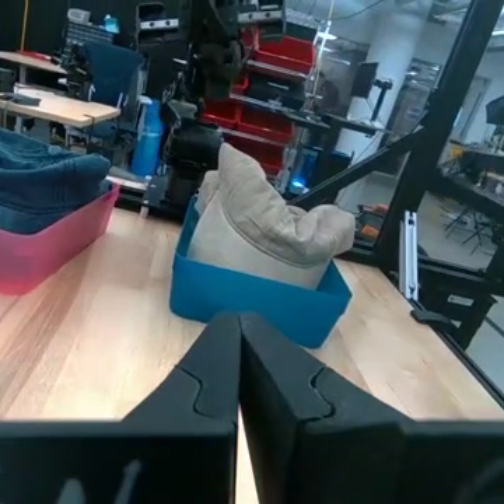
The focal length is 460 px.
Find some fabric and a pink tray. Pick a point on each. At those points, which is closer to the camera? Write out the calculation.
Fabric: pixel (263, 238), depth ≈ 48.3 cm
Pink tray: pixel (4, 261), depth ≈ 42.2 cm
Depths: 42.2 < 48.3
Closer to the camera: pink tray
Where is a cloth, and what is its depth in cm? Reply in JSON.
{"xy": [23, 182], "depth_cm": 47.7}
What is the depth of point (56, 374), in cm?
35.3
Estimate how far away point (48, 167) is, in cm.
48.7
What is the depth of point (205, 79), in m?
0.635
